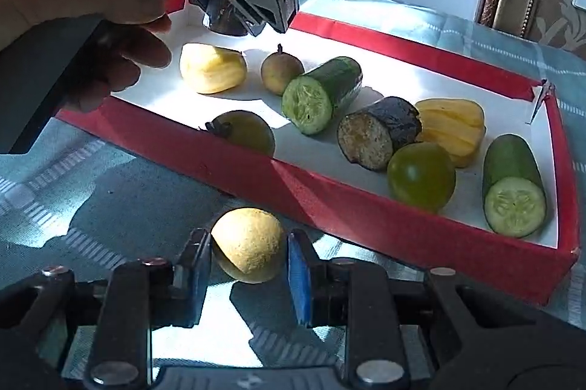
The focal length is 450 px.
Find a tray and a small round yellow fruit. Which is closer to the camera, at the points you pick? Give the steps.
Tray: at (159, 121), depth ≈ 21.0 cm
Small round yellow fruit: at (247, 238), depth ≈ 13.6 cm
Compare the depths: 13.6 < 21.0
Closer to the camera: small round yellow fruit
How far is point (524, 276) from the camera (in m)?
0.156
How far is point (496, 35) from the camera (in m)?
0.487
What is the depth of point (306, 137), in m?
0.263
